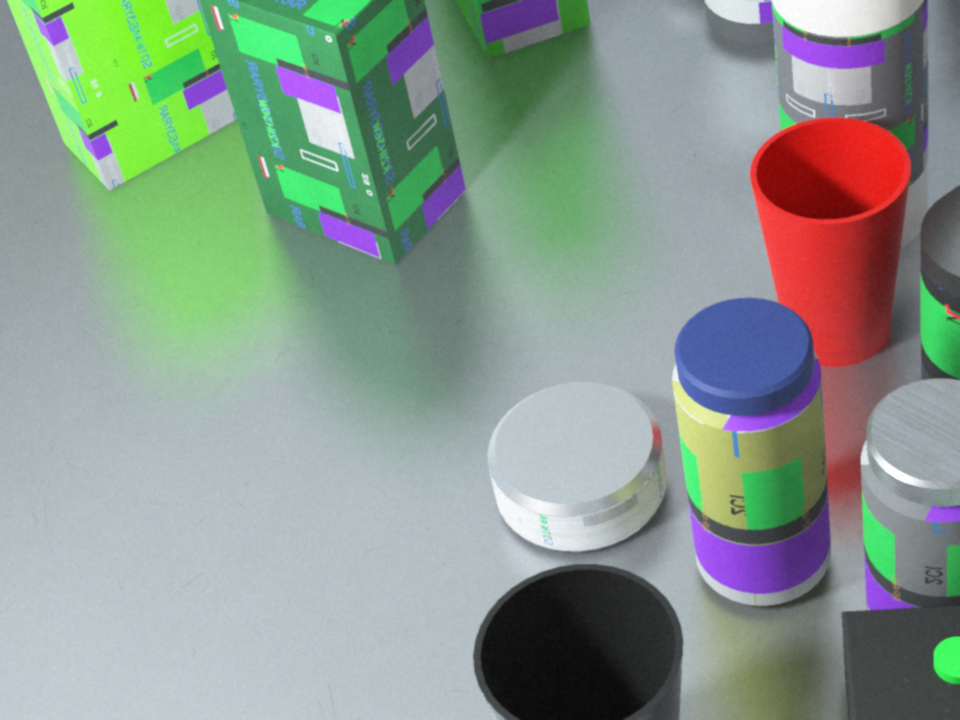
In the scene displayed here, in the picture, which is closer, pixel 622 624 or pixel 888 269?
pixel 622 624

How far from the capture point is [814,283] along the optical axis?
998mm

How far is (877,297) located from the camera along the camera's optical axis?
3.322 feet

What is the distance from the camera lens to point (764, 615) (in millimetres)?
950

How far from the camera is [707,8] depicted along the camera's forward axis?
1.245m

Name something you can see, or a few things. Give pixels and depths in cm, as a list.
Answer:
- jar (753, 449): 86.7 cm
- cup (836, 253): 97.7 cm

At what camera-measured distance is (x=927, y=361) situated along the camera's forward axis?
1009mm

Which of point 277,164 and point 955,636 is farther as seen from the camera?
point 277,164

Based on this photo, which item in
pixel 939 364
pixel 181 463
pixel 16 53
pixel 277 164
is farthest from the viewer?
pixel 16 53

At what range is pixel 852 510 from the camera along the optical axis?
3.228 feet

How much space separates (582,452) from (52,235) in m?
0.395

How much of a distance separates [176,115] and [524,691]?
50.2 centimetres

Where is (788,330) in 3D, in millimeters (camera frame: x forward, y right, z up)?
(867, 130, 12)

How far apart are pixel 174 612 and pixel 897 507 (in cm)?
36.4

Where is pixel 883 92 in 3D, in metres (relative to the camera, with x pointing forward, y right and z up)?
(1.017, 0.199, 0.132)

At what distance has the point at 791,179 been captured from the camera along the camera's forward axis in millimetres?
1027

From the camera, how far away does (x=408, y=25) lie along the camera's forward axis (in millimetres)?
1082
